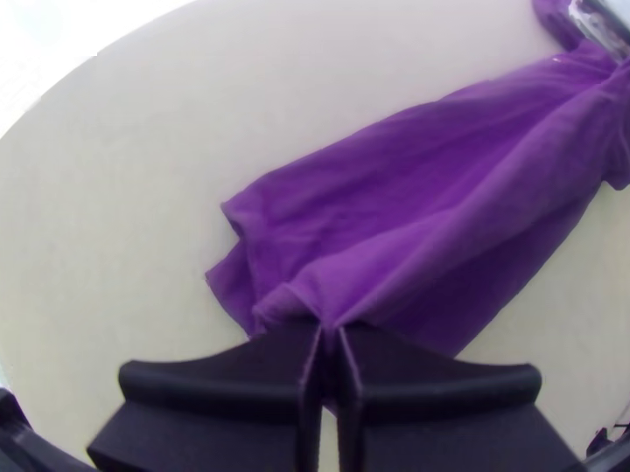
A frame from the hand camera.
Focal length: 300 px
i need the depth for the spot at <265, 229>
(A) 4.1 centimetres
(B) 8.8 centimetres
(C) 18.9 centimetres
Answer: (C) 18.9 centimetres
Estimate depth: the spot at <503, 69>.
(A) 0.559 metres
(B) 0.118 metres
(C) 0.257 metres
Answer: (C) 0.257 metres
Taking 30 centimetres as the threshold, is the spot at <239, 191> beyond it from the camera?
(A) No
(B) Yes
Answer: (A) No
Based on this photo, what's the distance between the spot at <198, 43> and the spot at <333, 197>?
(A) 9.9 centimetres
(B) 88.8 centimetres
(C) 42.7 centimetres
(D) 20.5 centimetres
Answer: (D) 20.5 centimetres
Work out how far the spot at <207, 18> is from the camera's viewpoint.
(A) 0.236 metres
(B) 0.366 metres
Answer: (A) 0.236 metres
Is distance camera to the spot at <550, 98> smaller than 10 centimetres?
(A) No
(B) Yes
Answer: (A) No
